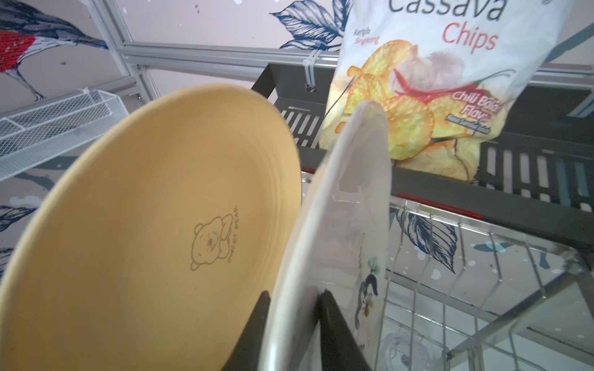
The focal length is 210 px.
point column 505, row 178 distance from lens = 21.4 centimetres
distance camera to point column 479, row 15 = 16.1 centimetres
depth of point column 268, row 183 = 17.7 centimetres
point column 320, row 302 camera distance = 8.7 centimetres
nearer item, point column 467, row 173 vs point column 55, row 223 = Point column 55, row 223
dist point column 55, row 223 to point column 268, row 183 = 12.6 centimetres
